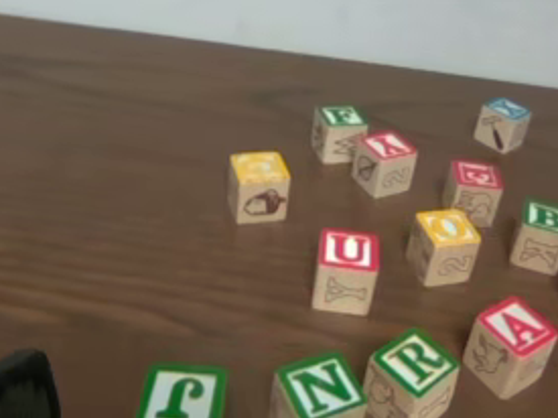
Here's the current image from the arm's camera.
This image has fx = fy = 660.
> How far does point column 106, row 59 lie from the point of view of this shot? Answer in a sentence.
The z-distance from the camera to point column 106, row 59 is 55.3 centimetres.
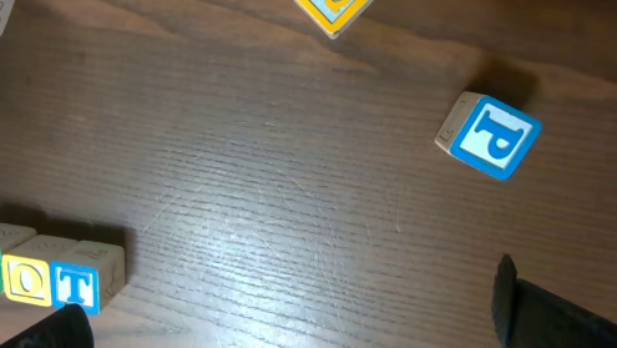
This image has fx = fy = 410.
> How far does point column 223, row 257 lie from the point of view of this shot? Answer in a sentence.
The z-distance from the camera to point column 223, row 257 is 24.0 centimetres.
